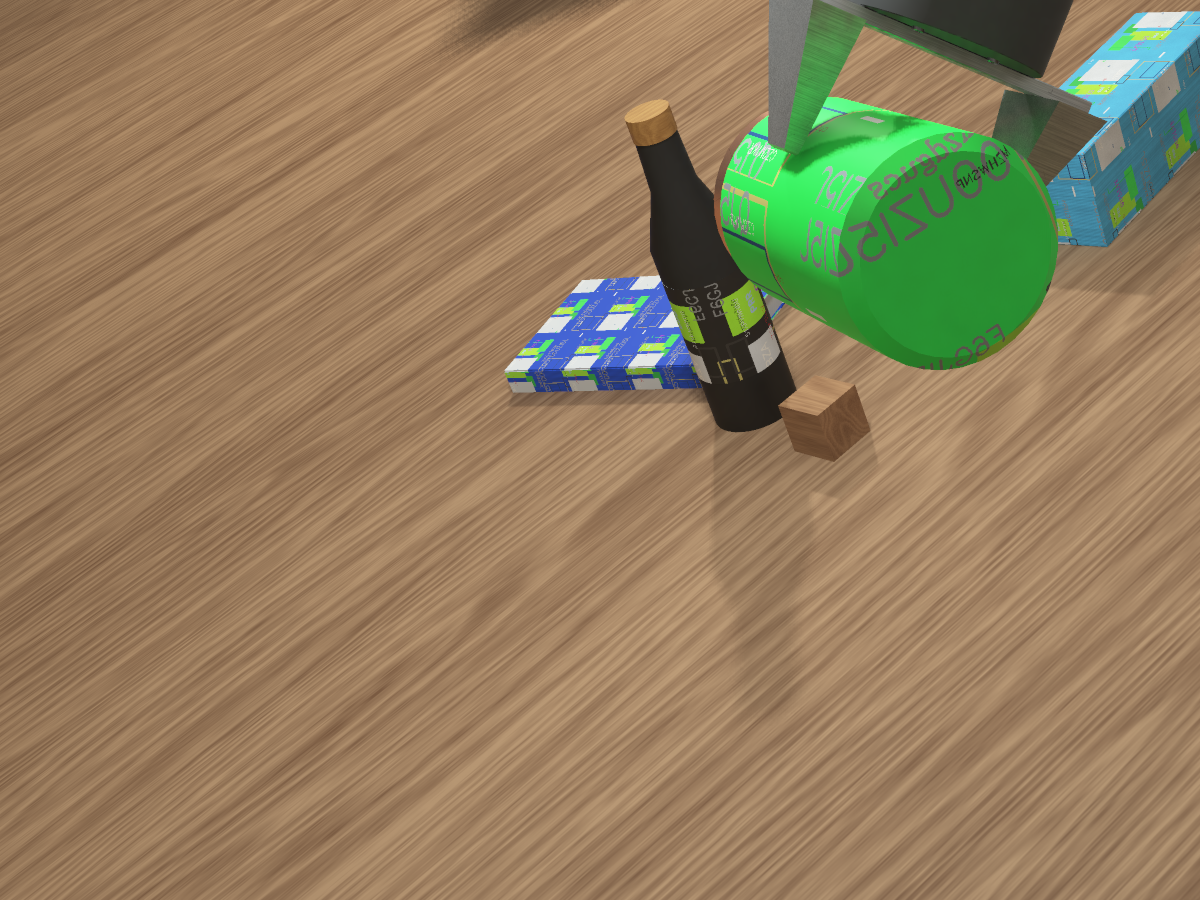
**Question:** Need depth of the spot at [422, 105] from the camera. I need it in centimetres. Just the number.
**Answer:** 225

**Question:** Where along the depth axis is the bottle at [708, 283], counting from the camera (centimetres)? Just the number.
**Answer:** 142

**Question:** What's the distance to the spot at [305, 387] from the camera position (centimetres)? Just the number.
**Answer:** 178

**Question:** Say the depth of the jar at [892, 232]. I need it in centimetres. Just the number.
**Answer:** 77

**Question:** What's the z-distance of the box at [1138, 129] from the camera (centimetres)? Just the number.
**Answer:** 152

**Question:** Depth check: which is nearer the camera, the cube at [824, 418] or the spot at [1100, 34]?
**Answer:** cube at [824, 418]

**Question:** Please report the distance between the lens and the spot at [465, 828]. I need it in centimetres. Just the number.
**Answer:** 122

